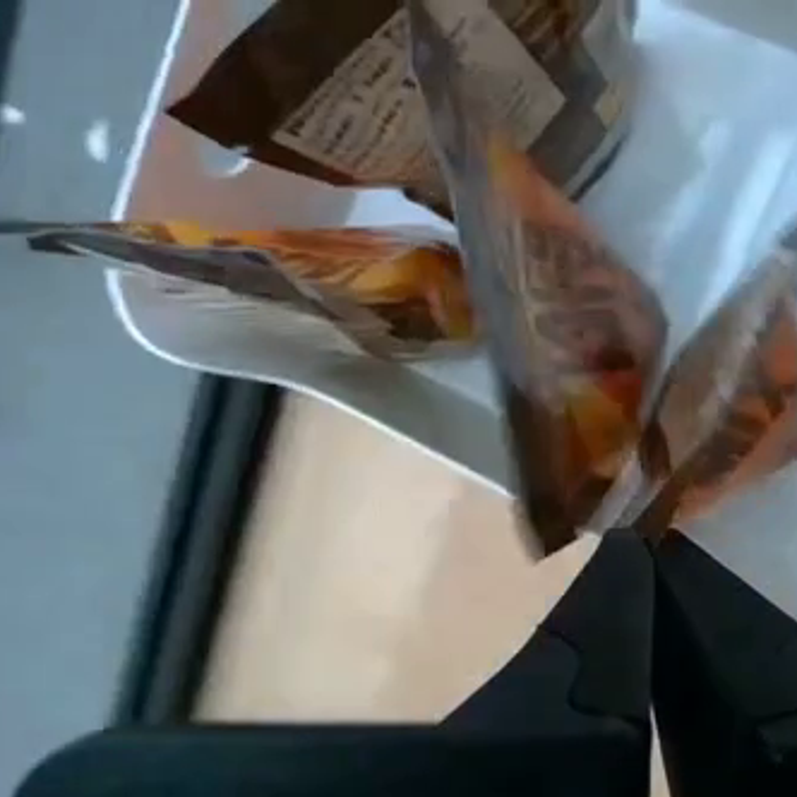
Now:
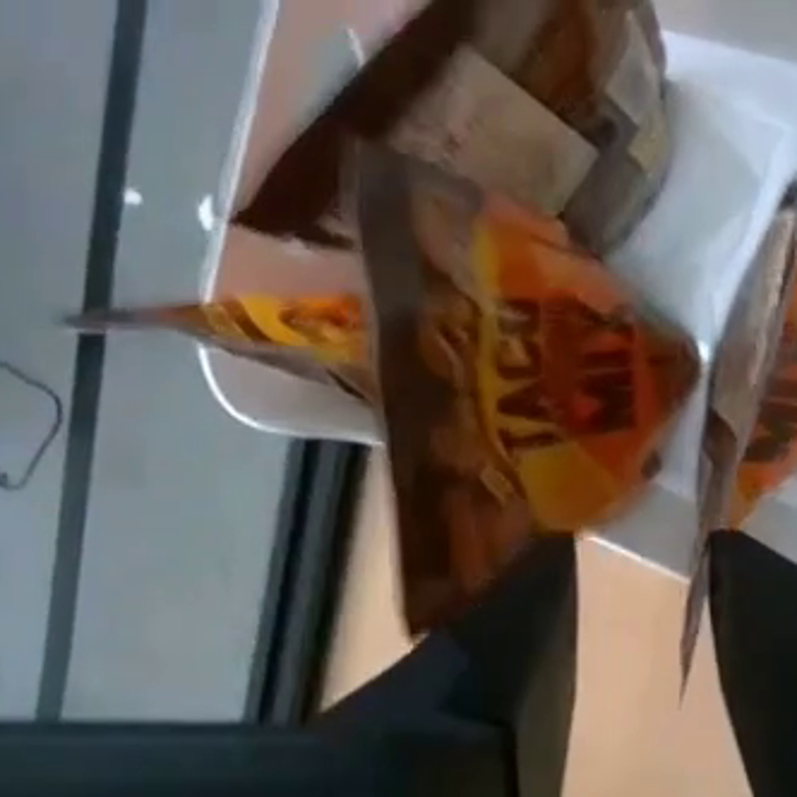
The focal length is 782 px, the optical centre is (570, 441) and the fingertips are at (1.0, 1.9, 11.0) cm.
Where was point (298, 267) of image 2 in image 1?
[221, 197]
